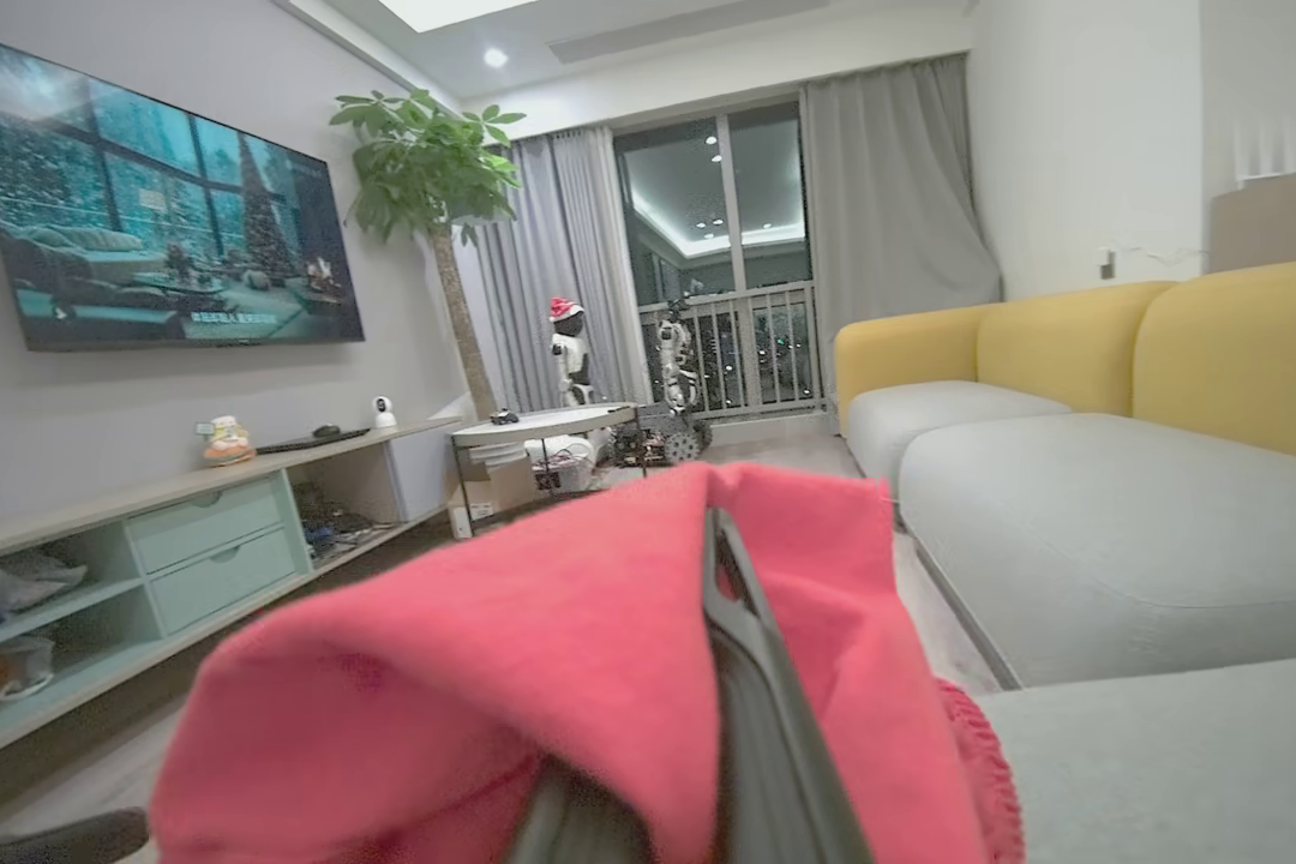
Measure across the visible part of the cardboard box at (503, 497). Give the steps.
Actual span ≈ 35.2 cm
Opposite edges: (449, 503), (537, 494)
Span in pixels = √((537 − 449)² + (503 − 494)²) = 88 px
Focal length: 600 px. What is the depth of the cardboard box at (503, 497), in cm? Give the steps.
Depth = focal length × actual span ÷ span in pixels = 600 × 35.2 ÷ 88 = 240.0 cm
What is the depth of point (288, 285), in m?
2.13
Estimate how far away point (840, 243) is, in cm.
348.7
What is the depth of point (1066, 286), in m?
2.48
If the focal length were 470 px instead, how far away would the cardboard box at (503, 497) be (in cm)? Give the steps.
Depth = focal length × actual span ÷ span in pixels = 470 × 35.2 ÷ 88 = 188.0 cm
